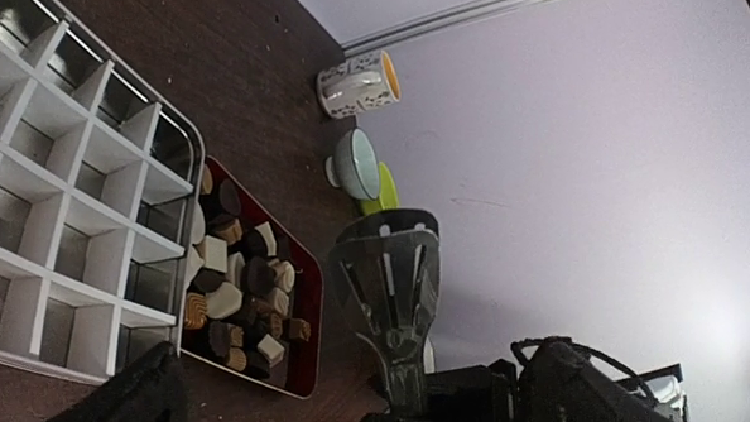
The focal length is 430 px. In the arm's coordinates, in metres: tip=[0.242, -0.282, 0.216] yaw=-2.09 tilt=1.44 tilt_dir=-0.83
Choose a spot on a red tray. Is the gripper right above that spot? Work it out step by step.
Red tray: at (308, 295)
Going straight down, the gripper lands at: (44, 369)
Error right in the image ≈ 0.294 m
Error up in the image ≈ 0.198 m
Image right, in the arm's axes = (cos(yaw), sin(yaw)) = (cos(-2.09), sin(-2.09)) = (-0.496, -0.868)
Image up, in the arm's axes = (-sin(yaw), cos(yaw)) = (0.868, -0.496)
Move = error right × image right + error up × image up = 0.294 × (-0.496, -0.868) + 0.198 × (0.868, -0.496) = (0.026, -0.353) m
New position = tip + move = (0.242, -0.282) + (0.026, -0.353) = (0.268, -0.635) m
Distance to move = √(0.026² + (-0.353)²) = 0.354 m
Lined up (within 0.02 m)? 0.354 ≥ 0.02, so no
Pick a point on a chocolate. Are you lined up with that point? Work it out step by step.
Chocolate: at (258, 276)
Going straight down, the gripper lands at: (44, 369)
Error right in the image ≈ 0.168 m
Error up in the image ≈ 0.151 m
Image right, in the arm's axes = (cos(yaw), sin(yaw)) = (cos(-2.09), sin(-2.09)) = (-0.496, -0.868)
Image up, in the arm's axes = (-sin(yaw), cos(yaw)) = (0.868, -0.496)
Move = error right × image right + error up × image up = 0.168 × (-0.496, -0.868) + 0.151 × (0.868, -0.496) = (0.048, -0.221) m
New position = tip + move = (0.242, -0.282) + (0.048, -0.221) = (0.290, -0.503) m
Distance to move = √(0.048² + (-0.221)²) = 0.226 m
Lined up (within 0.02 m)? 0.226 ≥ 0.02, so no
